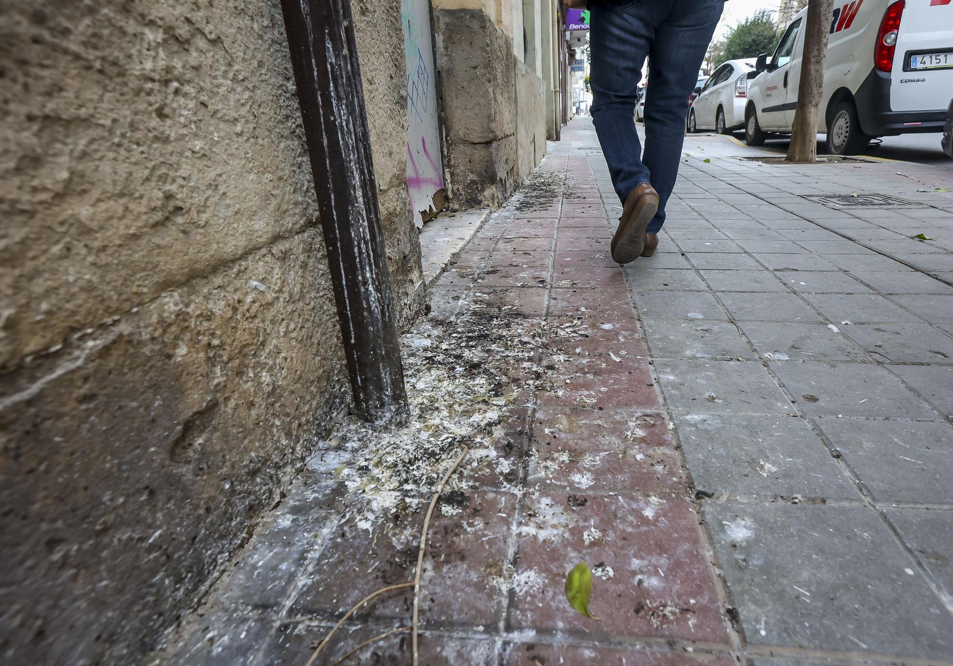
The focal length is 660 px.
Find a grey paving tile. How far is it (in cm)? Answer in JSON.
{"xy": [761, 458], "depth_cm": 134.1}
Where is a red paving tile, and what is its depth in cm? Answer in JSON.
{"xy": [396, 557], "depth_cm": 117.3}
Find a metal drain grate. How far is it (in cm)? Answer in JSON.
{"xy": [856, 200], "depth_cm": 343.0}
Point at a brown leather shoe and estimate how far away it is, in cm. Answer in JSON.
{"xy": [633, 223], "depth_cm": 215.8}
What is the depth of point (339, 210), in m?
1.333
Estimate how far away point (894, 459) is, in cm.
132.5
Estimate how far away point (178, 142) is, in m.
1.062
